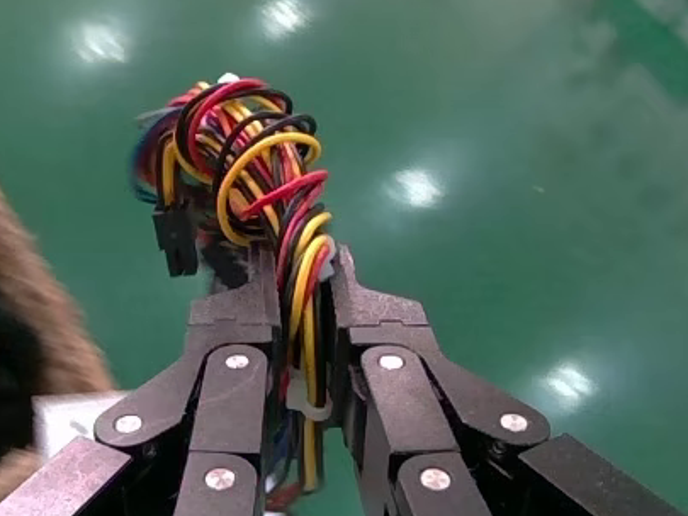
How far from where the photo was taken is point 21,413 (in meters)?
0.453

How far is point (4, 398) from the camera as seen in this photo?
1.459 feet

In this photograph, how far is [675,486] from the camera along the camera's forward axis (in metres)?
2.085

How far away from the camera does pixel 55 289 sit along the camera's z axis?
0.450 meters

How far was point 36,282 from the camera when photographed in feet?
1.467
